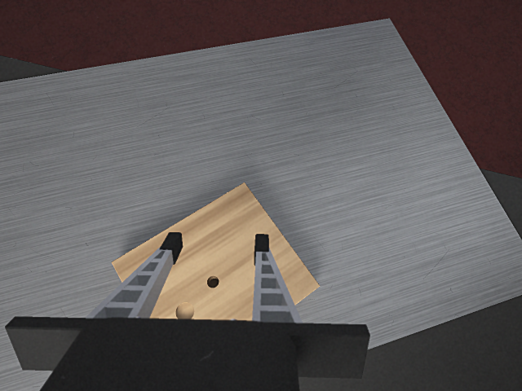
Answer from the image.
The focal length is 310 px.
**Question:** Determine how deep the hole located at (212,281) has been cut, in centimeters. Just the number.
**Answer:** 1.5

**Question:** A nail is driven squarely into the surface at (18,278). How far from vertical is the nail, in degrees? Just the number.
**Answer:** 0

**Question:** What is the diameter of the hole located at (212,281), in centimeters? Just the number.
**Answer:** 0.9

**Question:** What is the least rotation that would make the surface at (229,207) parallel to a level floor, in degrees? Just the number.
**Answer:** 0

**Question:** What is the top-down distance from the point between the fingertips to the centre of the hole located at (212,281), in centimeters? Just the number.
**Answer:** 2.0

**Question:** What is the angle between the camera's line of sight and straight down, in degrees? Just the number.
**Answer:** 22

